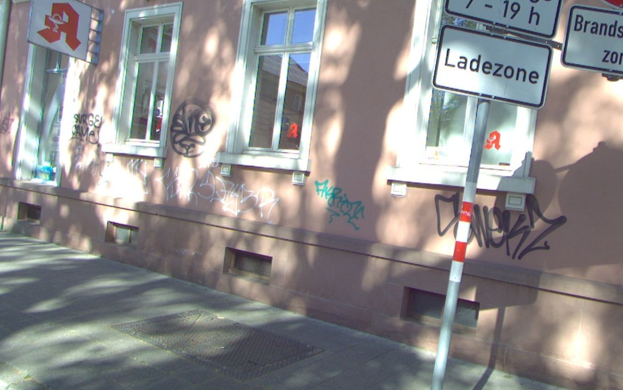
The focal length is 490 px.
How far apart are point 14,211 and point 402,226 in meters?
7.78

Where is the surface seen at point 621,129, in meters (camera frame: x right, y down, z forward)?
(2.52, -0.52, 3.75)

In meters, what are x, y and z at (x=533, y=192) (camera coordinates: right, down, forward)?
(1.94, -0.03, 4.09)

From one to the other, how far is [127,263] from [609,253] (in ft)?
20.5

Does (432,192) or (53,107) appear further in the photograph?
(53,107)

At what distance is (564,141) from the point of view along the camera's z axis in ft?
13.2

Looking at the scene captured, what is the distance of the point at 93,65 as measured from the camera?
8.43 meters

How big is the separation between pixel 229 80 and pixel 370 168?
244 centimetres

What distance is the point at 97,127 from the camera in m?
8.26

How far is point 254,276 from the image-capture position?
611 centimetres

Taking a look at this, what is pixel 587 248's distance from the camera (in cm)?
382

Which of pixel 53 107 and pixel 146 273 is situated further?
pixel 53 107

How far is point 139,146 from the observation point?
7.84 metres

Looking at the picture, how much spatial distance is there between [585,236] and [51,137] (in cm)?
958

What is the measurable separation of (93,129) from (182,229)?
9.06 feet

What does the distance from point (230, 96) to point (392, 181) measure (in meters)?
2.67

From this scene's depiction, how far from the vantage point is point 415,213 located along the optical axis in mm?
4793

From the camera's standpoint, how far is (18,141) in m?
9.79

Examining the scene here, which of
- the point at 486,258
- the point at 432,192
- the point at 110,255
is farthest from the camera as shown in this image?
the point at 110,255

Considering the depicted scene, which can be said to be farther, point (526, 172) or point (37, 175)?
point (37, 175)

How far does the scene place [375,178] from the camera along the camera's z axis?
5107 mm

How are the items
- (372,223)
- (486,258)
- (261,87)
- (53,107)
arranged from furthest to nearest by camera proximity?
(53,107) → (261,87) → (372,223) → (486,258)

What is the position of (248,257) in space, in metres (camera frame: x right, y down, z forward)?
(-0.77, 0.76, 6.30)
